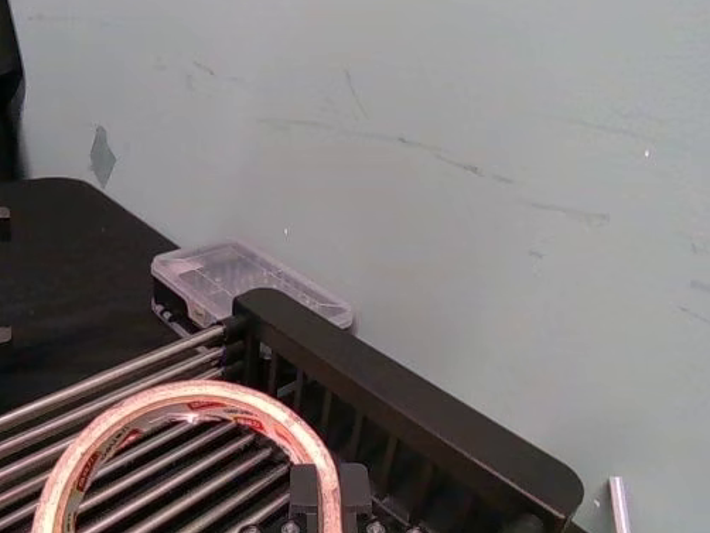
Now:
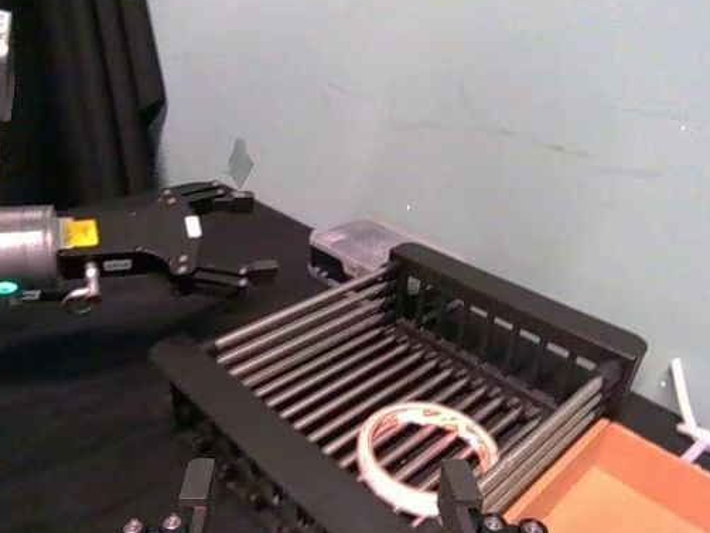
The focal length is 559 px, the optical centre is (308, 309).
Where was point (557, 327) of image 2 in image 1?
[453, 448]
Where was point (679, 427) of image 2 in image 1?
out of view
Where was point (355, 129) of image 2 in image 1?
[224, 123]
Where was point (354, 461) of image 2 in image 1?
out of view
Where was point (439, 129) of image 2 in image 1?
[321, 130]
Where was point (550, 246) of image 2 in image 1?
[458, 303]
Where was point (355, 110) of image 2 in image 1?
[223, 99]
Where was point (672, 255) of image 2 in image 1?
[620, 335]
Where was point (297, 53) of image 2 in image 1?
[157, 18]
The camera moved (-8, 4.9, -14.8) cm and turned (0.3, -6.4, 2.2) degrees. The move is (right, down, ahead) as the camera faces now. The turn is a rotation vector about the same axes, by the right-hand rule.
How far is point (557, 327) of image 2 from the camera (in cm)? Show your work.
Match in image 1: (453, 448)
Lens distortion: small
Corrected for the turn = (453, 448) rotated by (-0.3, 6.4, -2.2) degrees = (528, 449)
Disparity in y = 449 - 327 = 122 px
Pixels from centre = 449 - 309 = 140 px
Depth = (focal length * move down - pixels from centre * move ahead) / disparity = (559 * 4.9 - 140 * (-14.8)) / 122 = (2739.1 - (-2072)) / 122 = 4811.1 / 122 = 39.4 cm
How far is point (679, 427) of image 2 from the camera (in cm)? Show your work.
Match in image 1: out of view, so can't triangulate
Depth by eye: about 41.6 cm
